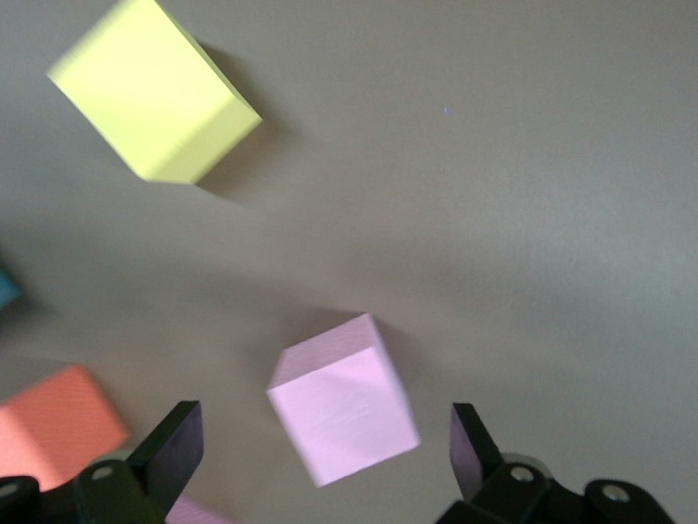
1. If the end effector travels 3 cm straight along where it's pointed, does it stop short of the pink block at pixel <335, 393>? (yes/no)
yes
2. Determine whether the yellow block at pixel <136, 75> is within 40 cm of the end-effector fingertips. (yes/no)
yes
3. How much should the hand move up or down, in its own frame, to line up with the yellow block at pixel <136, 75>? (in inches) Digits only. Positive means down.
-6
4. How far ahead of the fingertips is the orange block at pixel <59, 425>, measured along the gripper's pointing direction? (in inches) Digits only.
3
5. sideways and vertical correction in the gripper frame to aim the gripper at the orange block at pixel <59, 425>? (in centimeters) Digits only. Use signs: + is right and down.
(-16, 4)
